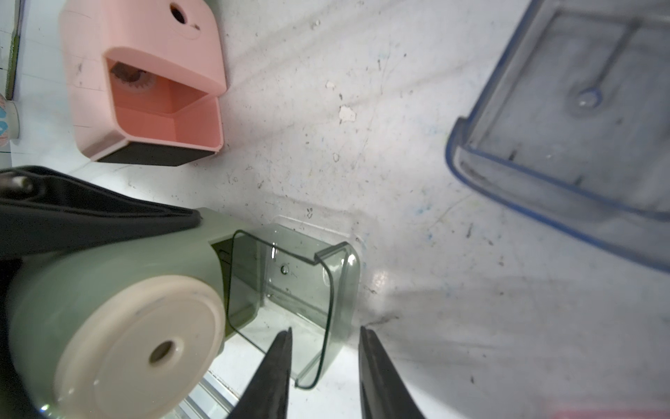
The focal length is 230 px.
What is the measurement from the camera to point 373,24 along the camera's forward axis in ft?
0.32

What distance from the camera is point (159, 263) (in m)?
0.09

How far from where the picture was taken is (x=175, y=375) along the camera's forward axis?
9.1 centimetres

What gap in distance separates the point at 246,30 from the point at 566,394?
202 mm

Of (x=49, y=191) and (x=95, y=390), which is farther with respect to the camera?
(x=49, y=191)

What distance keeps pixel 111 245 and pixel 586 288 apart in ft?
0.56

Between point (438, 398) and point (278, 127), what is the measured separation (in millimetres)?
139

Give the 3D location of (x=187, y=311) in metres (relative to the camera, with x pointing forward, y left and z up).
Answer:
(0.088, 0.052, -0.036)

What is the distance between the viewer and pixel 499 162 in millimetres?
80

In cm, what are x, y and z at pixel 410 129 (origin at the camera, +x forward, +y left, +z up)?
(9.4, -3.4, 3.0)

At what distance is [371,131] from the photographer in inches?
3.99

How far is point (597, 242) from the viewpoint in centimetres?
7.1

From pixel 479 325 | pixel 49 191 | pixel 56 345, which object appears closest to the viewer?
pixel 56 345

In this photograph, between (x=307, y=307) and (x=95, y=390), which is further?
(x=307, y=307)

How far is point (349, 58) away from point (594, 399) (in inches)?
5.68

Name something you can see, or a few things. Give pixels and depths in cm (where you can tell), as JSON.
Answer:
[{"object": "tray", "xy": [290, 276]}, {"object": "sharpener", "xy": [119, 290], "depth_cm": 7.6}]

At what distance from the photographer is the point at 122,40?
9.5 cm

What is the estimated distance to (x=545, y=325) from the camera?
8.0 centimetres
